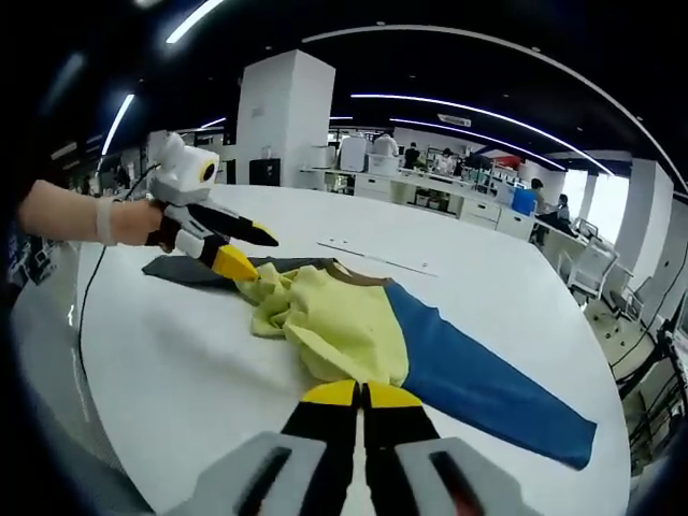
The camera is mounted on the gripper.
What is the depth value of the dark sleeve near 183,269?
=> Maybe 0.381 metres.
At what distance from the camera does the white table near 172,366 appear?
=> Somewhere near 0.198 metres.
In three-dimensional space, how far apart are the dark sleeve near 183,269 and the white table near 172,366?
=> They're about 0.263 metres apart.
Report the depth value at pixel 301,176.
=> Around 2.738 metres.
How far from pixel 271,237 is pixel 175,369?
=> Roughly 0.219 metres in a straight line.
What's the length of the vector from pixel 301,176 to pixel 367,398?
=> It comes to 3.062 metres.
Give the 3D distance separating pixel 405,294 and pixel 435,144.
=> Close to 6.201 metres.
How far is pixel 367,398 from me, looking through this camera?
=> It's about 0.092 metres away.
